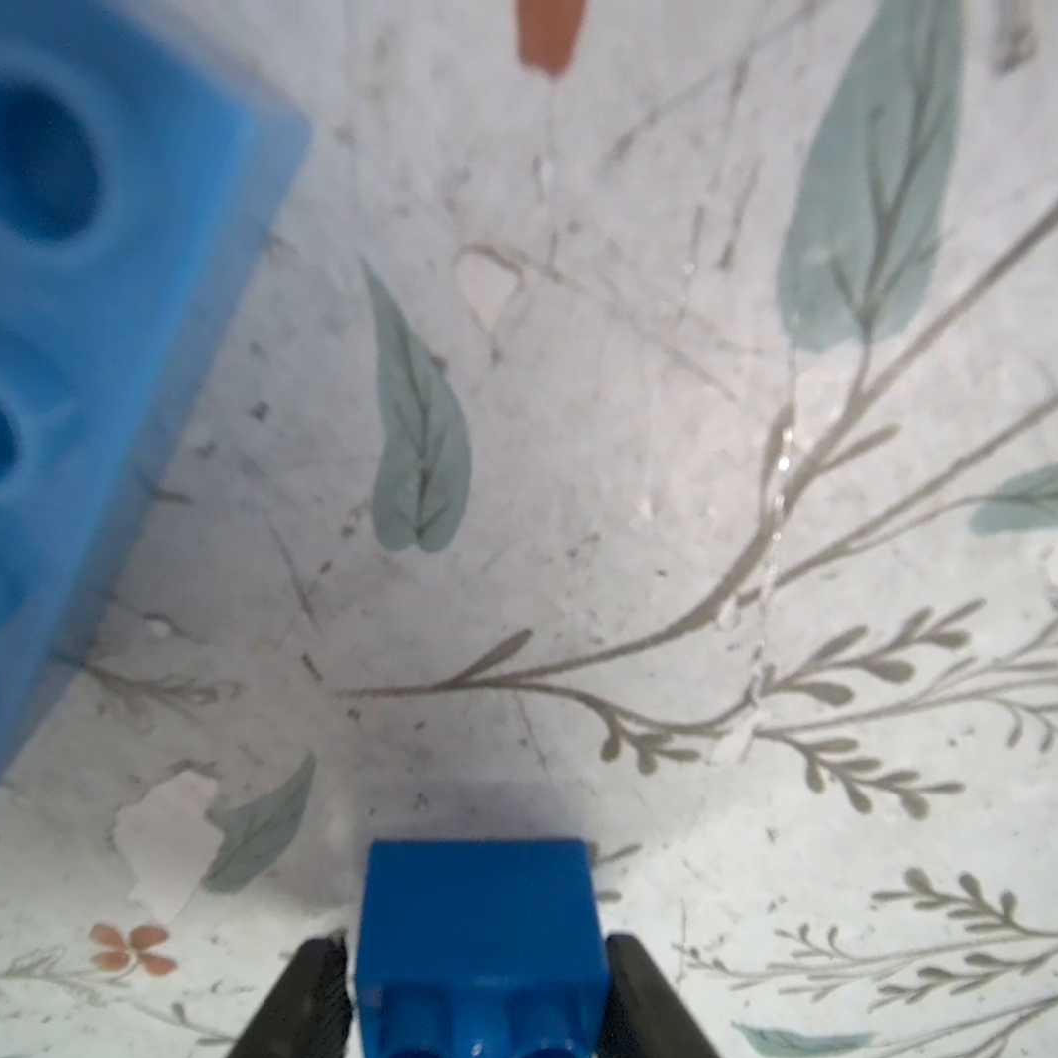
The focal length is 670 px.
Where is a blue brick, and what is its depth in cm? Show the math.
Pixel: (483, 950)
Edges: (356, 992), (607, 989)
Span in pixels = sqrt((607 - 356)^2 + (992 - 989)^2) = 251 px
True span: about 3.0 cm
Depth = focal length * true span / span in pixels = 670 * 3.0 / 251 = 8.0 cm
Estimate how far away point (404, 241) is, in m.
0.056
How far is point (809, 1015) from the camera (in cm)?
11.7
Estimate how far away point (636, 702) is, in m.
0.081
